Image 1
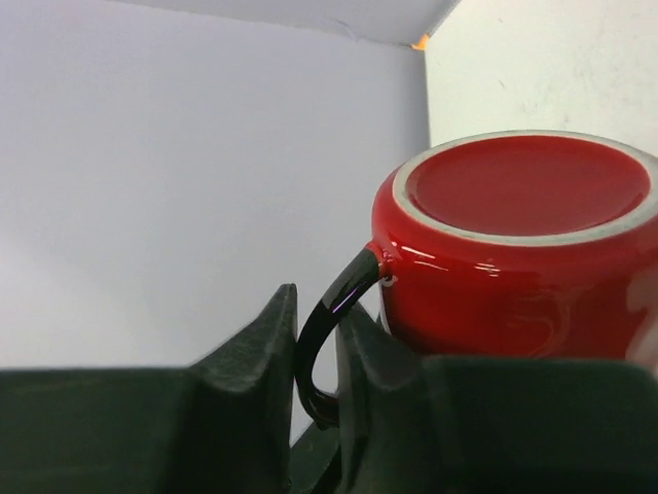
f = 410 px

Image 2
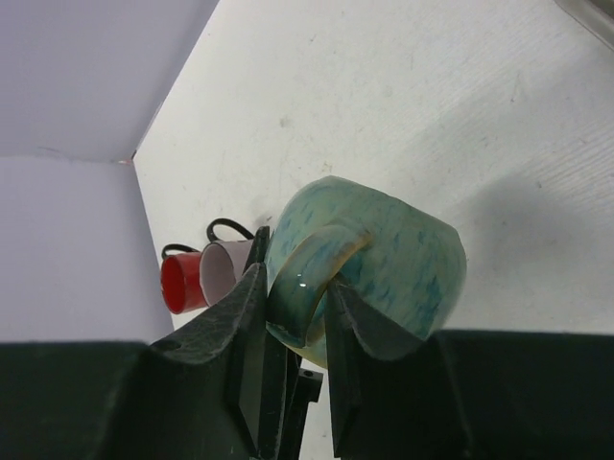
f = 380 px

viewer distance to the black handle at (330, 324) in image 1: 12 centimetres.
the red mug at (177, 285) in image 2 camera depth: 58 centimetres.
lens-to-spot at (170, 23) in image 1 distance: 67 centimetres.
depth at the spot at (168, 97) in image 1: 66 centimetres.
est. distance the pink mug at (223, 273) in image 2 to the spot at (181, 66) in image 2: 43 centimetres.
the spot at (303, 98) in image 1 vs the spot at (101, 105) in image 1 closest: The spot at (101, 105) in image 1.
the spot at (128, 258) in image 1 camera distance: 61 centimetres.
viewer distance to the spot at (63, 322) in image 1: 57 centimetres.
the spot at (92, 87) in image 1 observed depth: 62 centimetres.
